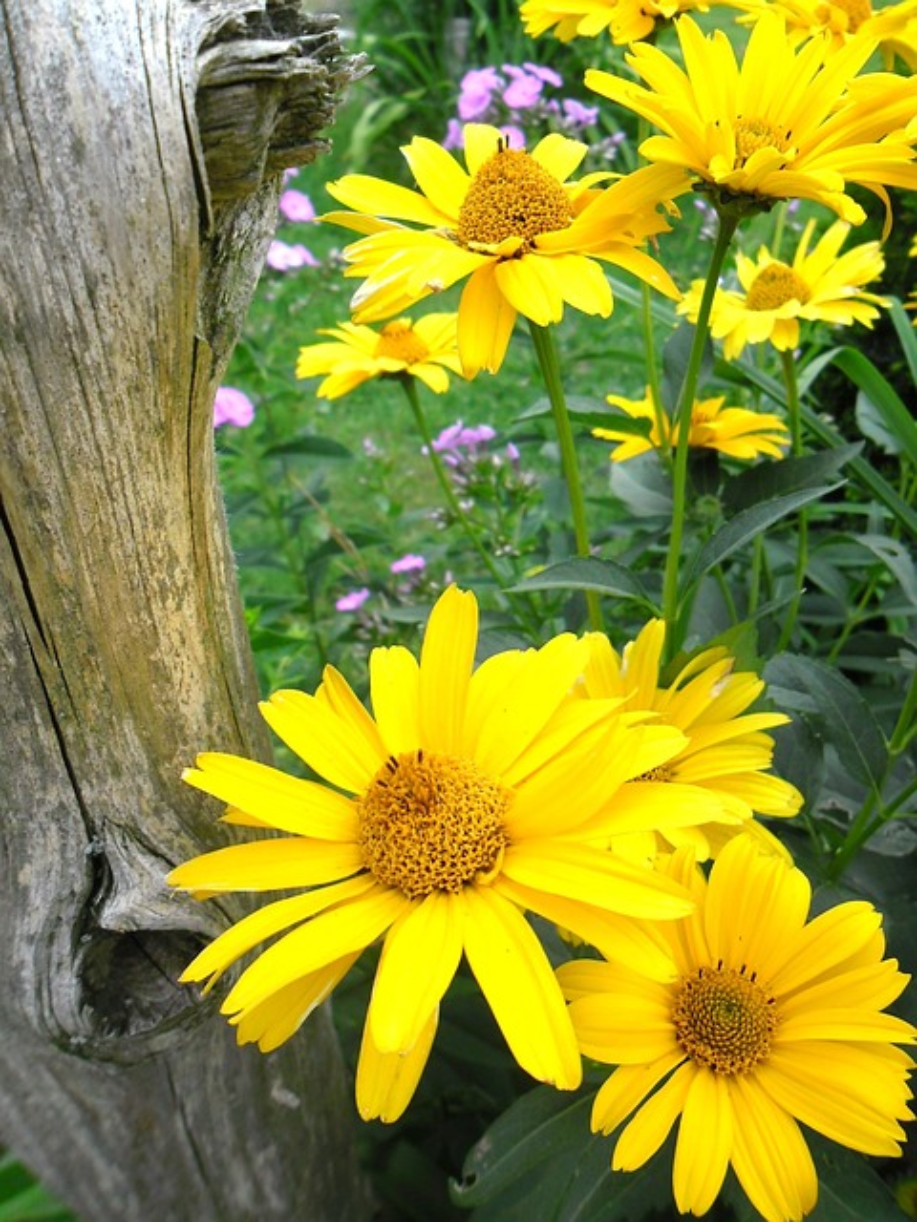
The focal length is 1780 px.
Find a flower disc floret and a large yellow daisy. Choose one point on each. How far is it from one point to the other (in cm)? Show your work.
Flower disc floret: at (432, 823), depth ≈ 23.4 cm
Large yellow daisy: at (438, 846), depth ≈ 23.3 cm
Difference across the image ≈ 0.3 cm
Depth difference = 23.4 − 23.3 = 0.1 cm
Straight-line distance = √(difference across the image² + depth difference²) = √(0.3² + 0.1²) = 0.3 cm
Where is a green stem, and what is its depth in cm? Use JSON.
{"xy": [682, 436], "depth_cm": 27.0}
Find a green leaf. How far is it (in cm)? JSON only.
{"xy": [749, 527], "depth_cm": 27.6}
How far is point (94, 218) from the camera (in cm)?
23.0
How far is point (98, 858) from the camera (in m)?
0.27
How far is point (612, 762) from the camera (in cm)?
22.7
